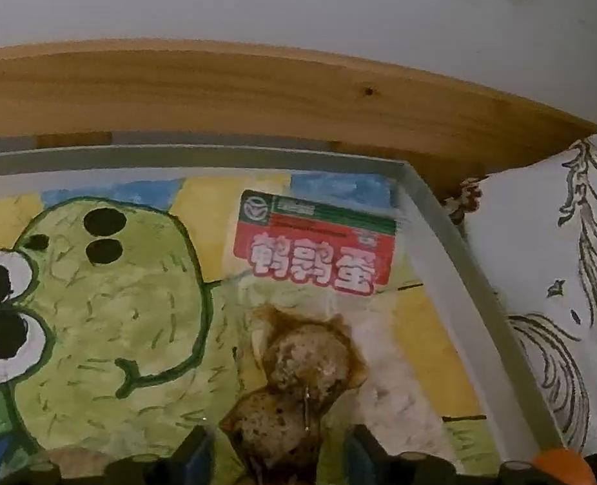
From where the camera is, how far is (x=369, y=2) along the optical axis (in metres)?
0.326

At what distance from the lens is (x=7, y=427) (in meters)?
0.163

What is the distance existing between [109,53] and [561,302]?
280mm

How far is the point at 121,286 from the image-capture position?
231mm

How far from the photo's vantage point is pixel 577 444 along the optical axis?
18.8 centimetres

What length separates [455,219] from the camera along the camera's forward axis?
0.960 feet

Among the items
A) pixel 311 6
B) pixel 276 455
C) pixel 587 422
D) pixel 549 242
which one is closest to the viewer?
pixel 276 455

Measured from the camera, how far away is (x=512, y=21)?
0.353m

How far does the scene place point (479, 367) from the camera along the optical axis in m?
0.224

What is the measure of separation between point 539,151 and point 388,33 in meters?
0.146

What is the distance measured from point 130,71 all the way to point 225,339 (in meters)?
0.161

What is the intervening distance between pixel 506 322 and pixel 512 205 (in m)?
0.082

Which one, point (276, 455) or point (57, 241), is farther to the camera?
point (57, 241)

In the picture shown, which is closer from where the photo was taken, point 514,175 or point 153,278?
point 153,278

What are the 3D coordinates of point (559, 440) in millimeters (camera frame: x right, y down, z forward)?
(115, 81, 172)

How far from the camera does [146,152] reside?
27.5 cm

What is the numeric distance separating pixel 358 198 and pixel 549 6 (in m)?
0.269

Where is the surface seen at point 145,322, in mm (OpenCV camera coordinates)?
(-73, 37, 218)

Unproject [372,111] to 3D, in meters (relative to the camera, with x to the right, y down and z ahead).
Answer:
(0.047, -0.085, 0.297)

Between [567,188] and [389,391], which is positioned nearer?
[389,391]

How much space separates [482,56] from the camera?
366 millimetres

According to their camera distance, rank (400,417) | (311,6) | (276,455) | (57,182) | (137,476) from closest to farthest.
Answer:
(137,476) < (276,455) < (400,417) < (57,182) < (311,6)

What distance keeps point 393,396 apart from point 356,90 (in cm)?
19.0
